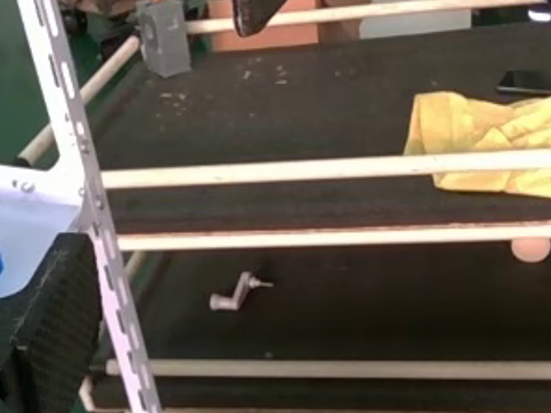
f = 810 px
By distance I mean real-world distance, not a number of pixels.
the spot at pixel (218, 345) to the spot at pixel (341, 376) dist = 25 centimetres
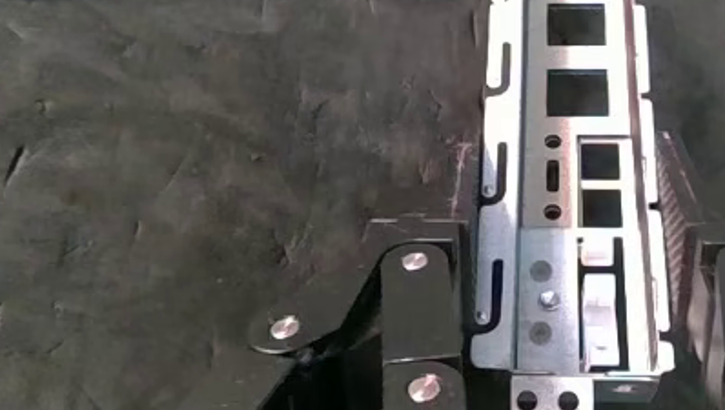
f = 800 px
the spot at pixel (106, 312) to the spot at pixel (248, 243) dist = 3 centimetres
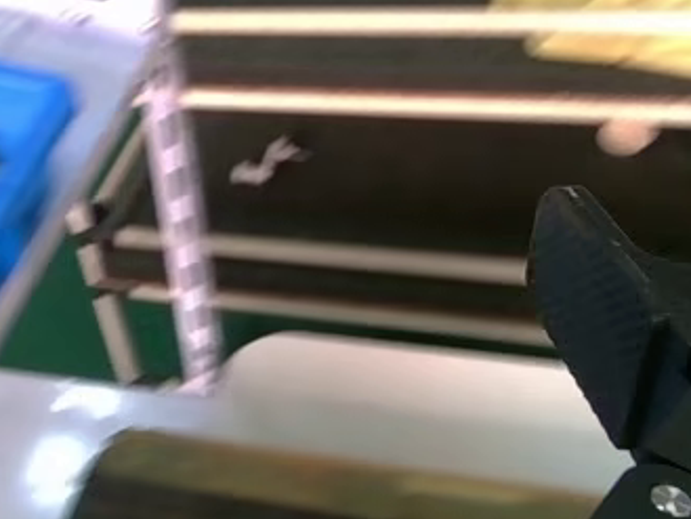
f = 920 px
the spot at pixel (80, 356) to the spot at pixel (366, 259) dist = 73 centimetres
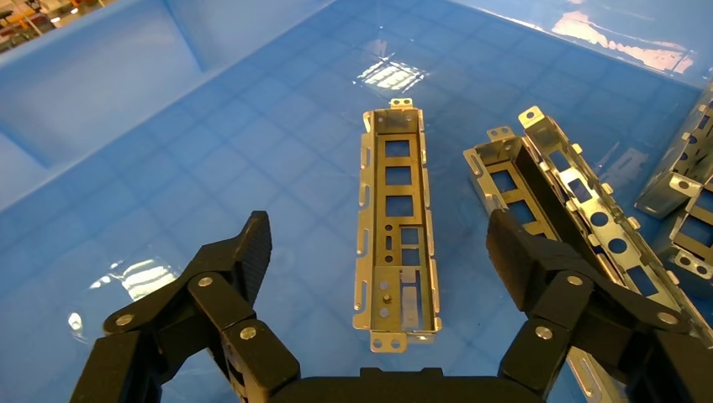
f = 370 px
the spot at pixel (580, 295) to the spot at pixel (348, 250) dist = 12 centimetres
